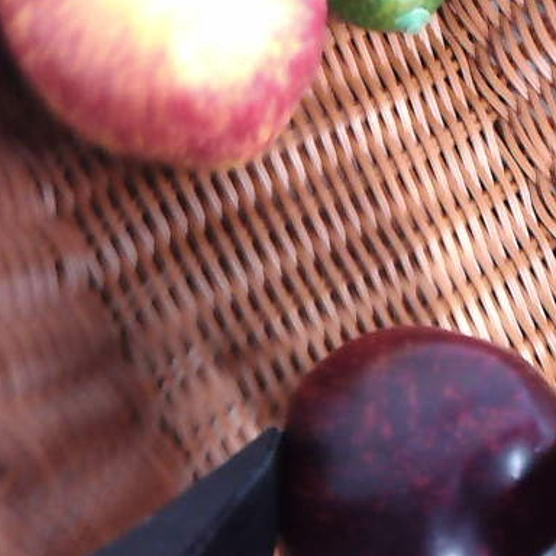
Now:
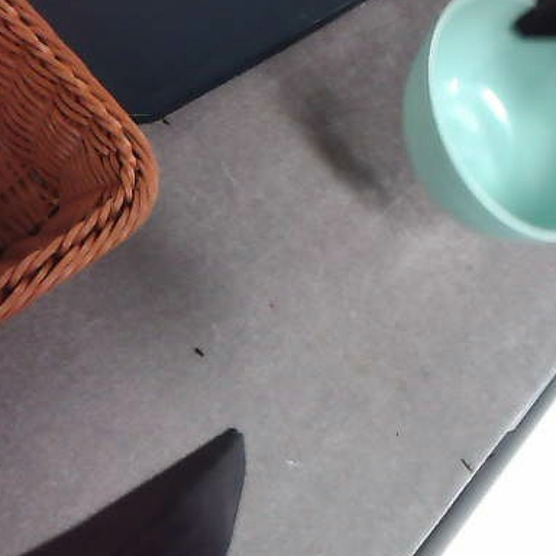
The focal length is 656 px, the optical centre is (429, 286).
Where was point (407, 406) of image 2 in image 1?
out of view
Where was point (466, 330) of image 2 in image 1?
out of view
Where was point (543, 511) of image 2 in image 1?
out of view
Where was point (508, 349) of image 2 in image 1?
out of view
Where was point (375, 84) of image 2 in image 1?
out of view
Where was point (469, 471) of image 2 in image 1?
out of view
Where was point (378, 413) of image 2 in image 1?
out of view
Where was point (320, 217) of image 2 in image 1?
out of view
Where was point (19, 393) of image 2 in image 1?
out of view
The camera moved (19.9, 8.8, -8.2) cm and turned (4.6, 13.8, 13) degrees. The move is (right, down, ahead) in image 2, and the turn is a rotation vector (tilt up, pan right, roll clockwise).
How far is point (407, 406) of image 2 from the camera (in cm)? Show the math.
In image 1: out of view, so can't triangulate
Estimated depth: about 36.6 cm
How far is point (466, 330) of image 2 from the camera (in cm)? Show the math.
In image 1: out of view, so can't triangulate
Estimated depth: about 39.4 cm
